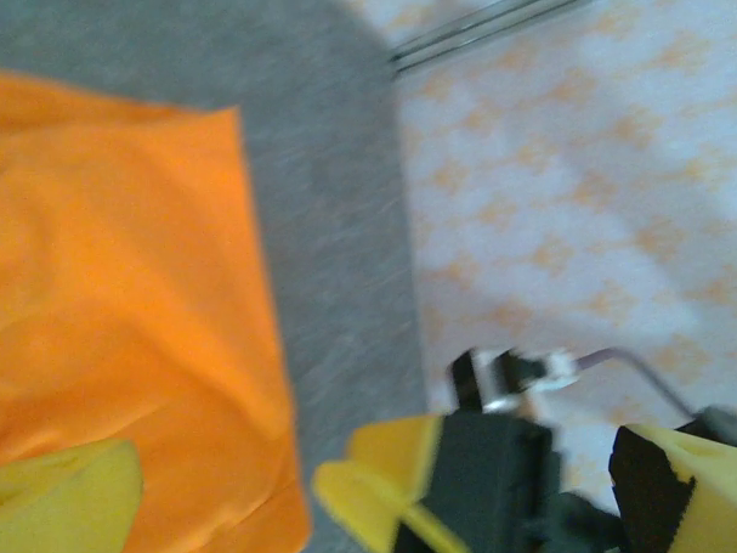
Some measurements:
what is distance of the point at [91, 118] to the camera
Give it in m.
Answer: around 0.272 meters
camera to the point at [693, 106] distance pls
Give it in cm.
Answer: around 55.0 centimeters
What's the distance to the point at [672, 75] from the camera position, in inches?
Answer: around 22.2 inches
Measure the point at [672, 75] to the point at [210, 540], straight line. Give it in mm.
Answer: around 663 millimeters
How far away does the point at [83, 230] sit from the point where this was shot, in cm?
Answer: around 22.9 centimeters
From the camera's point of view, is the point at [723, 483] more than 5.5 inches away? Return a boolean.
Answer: false
